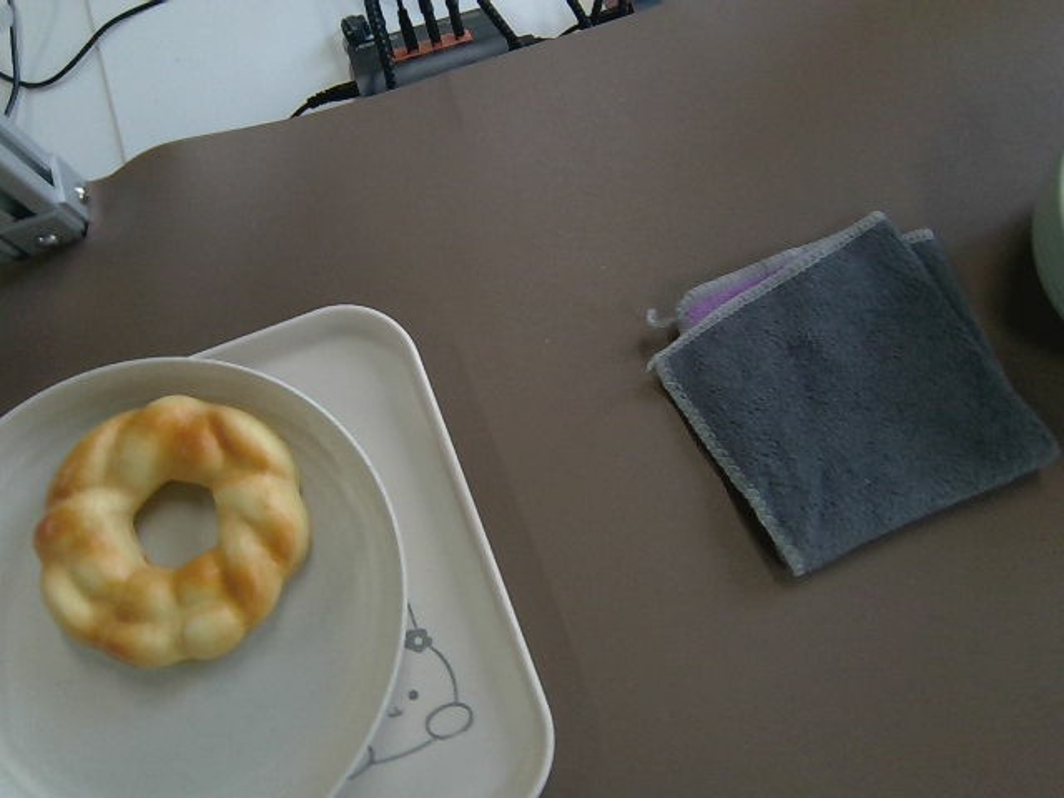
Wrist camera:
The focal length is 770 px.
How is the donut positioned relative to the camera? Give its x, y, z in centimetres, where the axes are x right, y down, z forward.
-14.4, 8.3, 29.2
